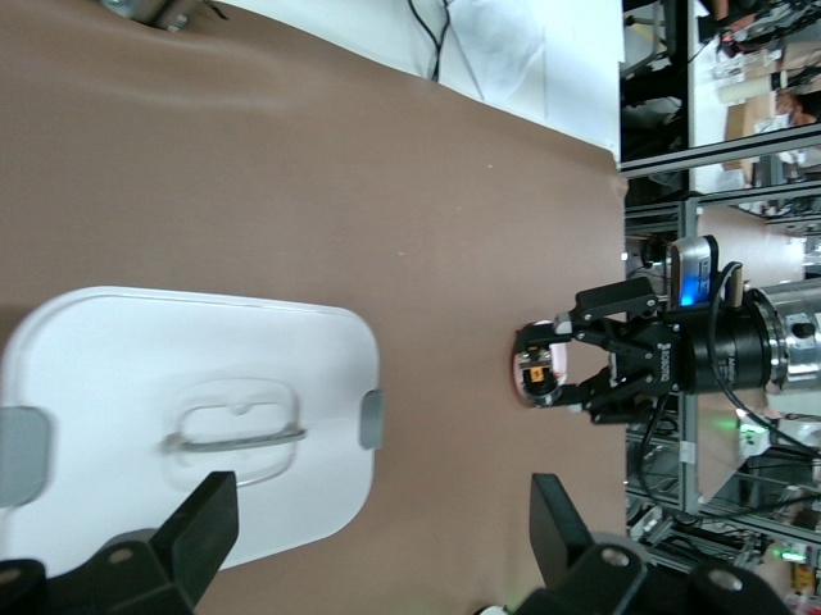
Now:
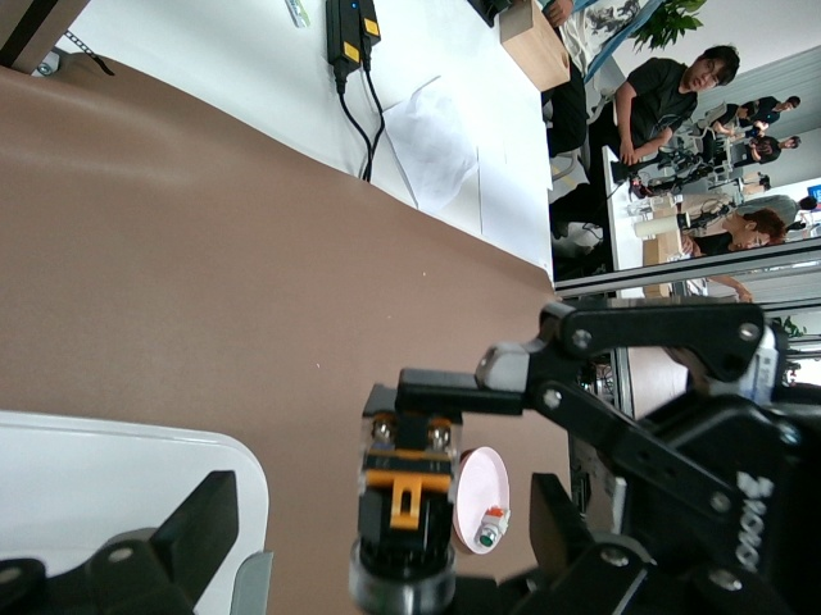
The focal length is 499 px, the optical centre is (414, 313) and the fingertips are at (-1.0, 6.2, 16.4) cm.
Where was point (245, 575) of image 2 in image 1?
[367, 404]
